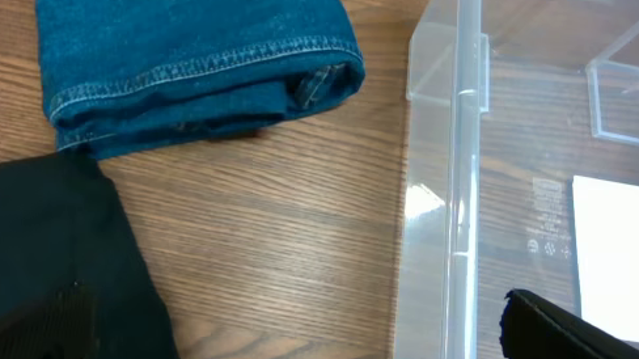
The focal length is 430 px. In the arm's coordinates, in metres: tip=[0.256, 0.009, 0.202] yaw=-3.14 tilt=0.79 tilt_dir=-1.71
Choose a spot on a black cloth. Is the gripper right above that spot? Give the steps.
Black cloth: at (39, 237)
Where the gripper would land: (252, 298)
Offset right in the image ≈ -0.132 m
Offset up in the image ≈ 0.033 m
Image right, in the arm's axes = (cos(yaw), sin(yaw)) = (cos(-3.14), sin(-3.14)) = (-1.000, -0.002)
Image up, in the arm's axes = (-sin(yaw), cos(yaw)) = (0.002, -1.000)
Move = offset right * image right + offset up * image up = -0.132 * (-1.000, -0.002) + 0.033 * (0.002, -1.000) = (0.132, -0.033) m
New position = tip + move = (0.256, 0.009) + (0.132, -0.033) = (0.388, -0.024) m
Length of the move = sqrt(0.132^2 + (-0.033)^2) = 0.136 m
Lined up (within 0.02 m)? 0.136 >= 0.02, so no
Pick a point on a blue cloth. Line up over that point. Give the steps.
Blue cloth: at (197, 46)
Where the gripper would land: (252, 298)
Offset right in the image ≈ -0.044 m
Offset up in the image ≈ 0.151 m
Image right, in the arm's axes = (cos(yaw), sin(yaw)) = (cos(-3.14), sin(-3.14)) = (-1.000, -0.002)
Image up, in the arm's axes = (-sin(yaw), cos(yaw)) = (0.002, -1.000)
Move = offset right * image right + offset up * image up = -0.044 * (-1.000, -0.002) + 0.151 * (0.002, -1.000) = (0.044, -0.151) m
New position = tip + move = (0.256, 0.009) + (0.044, -0.151) = (0.300, -0.142) m
Length of the move = sqrt(0.044^2 + (-0.151)^2) = 0.157 m
Lined up to begin with (within 0.02 m)? 0.157 >= 0.02, so no
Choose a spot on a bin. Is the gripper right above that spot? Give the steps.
Bin: at (561, 70)
Where the gripper would land: (252, 298)
Offset right in the image ≈ 0.272 m
Offset up in the image ≈ 0.199 m
Image right, in the arm's axes = (cos(yaw), sin(yaw)) = (cos(-3.14), sin(-3.14)) = (-1.000, -0.002)
Image up, in the arm's axes = (-sin(yaw), cos(yaw)) = (0.002, -1.000)
Move = offset right * image right + offset up * image up = 0.272 * (-1.000, -0.002) + 0.199 * (0.002, -1.000) = (-0.272, -0.200) m
New position = tip + move = (0.256, 0.009) + (-0.272, -0.200) = (-0.016, -0.191) m
Length of the move = sqrt((-0.272)^2 + (-0.200)^2) = 0.338 m
Lined up (within 0.02 m)? 0.338 >= 0.02, so no
